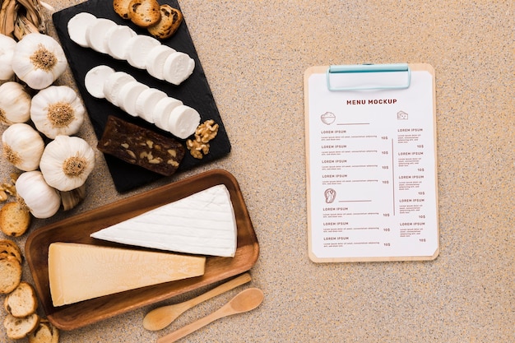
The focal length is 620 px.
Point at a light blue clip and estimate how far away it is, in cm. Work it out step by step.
Position in the image: (368, 70)
Endpoints: (327, 76), (410, 74)
Apparent size = √((410 - 327)² + (76 - 74)²) = 83 px
Real size ≈ 9.4 cm
Distance from the camera = focal length × real size / apparent size = 620 × 9.4 / 83 = 70.2 cm
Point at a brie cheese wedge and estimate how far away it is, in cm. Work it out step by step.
Position in the image: (183, 225)
Endpoints: (90, 235), (235, 220)
Apparent size = √((235 - 90)² + (235 - 220)²) = 146 px
Real size ≈ 15.8 cm
Distance from the camera = focal length × real size / apparent size = 620 × 15.8 / 146 = 67.1 cm
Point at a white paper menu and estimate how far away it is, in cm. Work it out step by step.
Position in the image: (372, 166)
Endpoints: (368, 72), (373, 260)
Apparent size = √((373 - 368)² + (260 - 72)²) = 188 px
Real size ≈ 21.4 cm
Distance from the camera = focal length × real size / apparent size = 620 × 21.4 / 188 = 70.6 cm
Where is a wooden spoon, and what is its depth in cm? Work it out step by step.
Position in the image: (179, 308)
Endpoints: (143, 326), (249, 275)
Apparent size = √((249 - 143)² + (326 - 275)²) = 118 px
Real size ≈ 13.3 cm
Distance from the camera = focal length × real size / apparent size = 620 × 13.3 / 118 = 69.9 cm
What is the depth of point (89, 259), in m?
0.668
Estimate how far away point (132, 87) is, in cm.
66.6
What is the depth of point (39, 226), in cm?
70.3
